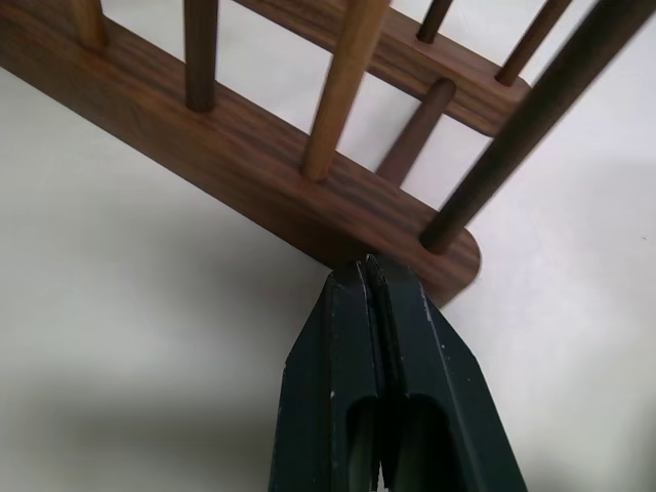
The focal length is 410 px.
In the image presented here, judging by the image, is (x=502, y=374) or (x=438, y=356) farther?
(x=502, y=374)

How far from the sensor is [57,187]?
111 mm

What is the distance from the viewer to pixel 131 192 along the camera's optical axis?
11.5 centimetres

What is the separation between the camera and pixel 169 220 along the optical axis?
11.2cm

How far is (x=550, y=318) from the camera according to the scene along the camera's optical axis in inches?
4.85

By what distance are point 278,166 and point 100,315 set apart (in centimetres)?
5.7

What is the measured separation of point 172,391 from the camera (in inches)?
3.55

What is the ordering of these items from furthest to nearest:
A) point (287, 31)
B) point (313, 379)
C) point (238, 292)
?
point (287, 31) → point (238, 292) → point (313, 379)

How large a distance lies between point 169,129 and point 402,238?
69mm

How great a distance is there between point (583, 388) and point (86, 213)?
0.477ft

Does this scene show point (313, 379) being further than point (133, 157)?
No

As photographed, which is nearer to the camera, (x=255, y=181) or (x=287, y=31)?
(x=255, y=181)

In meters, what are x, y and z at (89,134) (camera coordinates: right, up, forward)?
(-0.071, 0.034, 0.123)

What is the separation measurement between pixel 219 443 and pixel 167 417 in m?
0.013

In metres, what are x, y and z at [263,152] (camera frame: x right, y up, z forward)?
(-0.016, 0.025, 0.110)

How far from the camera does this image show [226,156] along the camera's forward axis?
107 millimetres

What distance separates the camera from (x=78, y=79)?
0.115 m

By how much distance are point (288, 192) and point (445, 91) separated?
104 millimetres

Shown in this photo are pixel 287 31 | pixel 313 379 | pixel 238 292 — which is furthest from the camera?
pixel 287 31

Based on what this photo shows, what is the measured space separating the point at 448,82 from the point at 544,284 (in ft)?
0.313

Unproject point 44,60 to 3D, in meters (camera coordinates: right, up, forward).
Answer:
(-0.081, 0.054, 0.117)

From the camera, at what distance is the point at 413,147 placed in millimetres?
144

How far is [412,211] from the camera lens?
10.8cm
